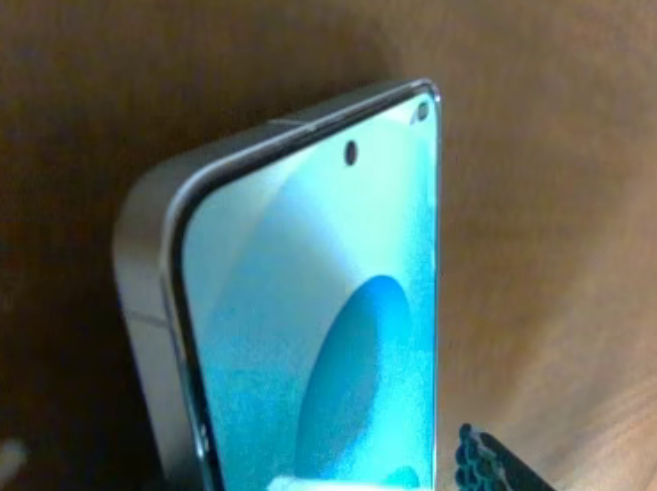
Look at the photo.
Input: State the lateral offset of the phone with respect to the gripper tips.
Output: 0.8 cm left.
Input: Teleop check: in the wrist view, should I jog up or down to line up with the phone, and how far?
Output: 4.1 cm up.
